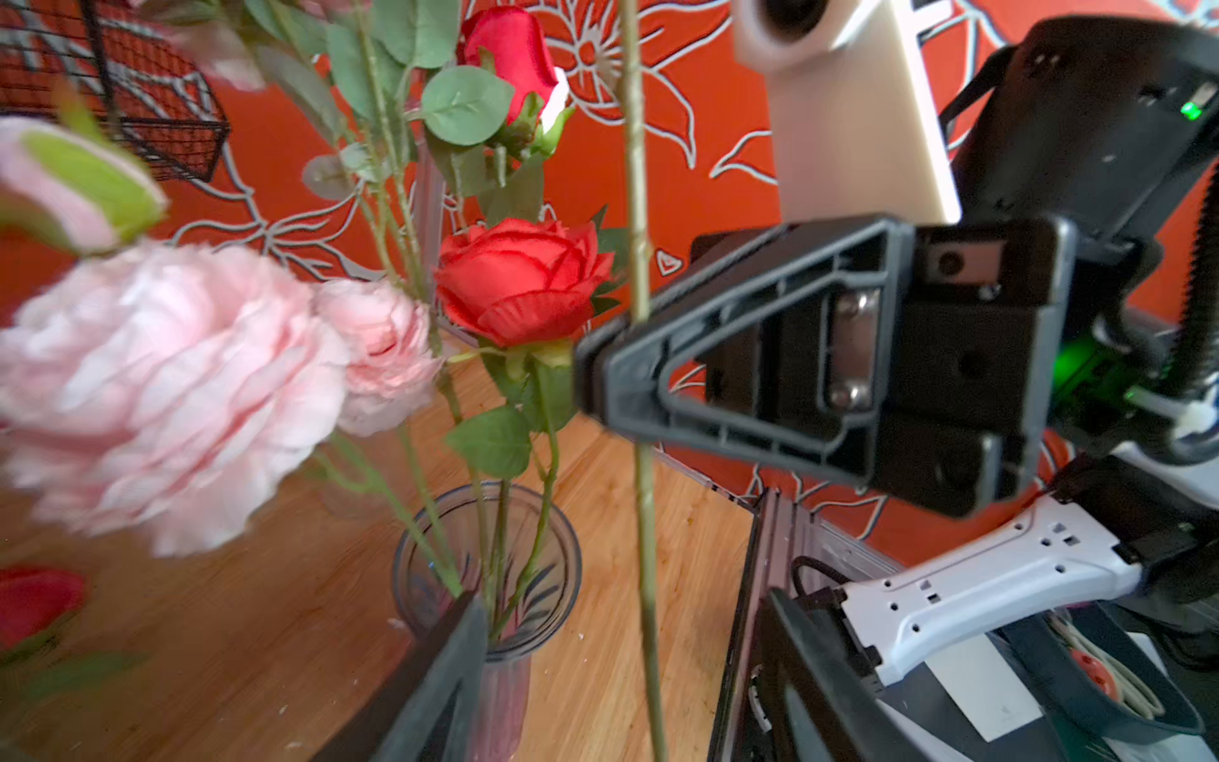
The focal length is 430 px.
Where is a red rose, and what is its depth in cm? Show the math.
Pixel: (518, 274)
Endpoints: (438, 294), (612, 267)
Span in pixels = √((612 − 438)² + (294 − 267)²) = 176 px
Actual span ≈ 7.8 cm
Depth = focal length × actual span ÷ span in pixels = 430 × 7.8 ÷ 176 = 19.1 cm
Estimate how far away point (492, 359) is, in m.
0.213
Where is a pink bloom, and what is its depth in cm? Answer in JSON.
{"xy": [175, 363], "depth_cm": 9.4}
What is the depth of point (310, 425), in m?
0.119
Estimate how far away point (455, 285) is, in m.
0.183
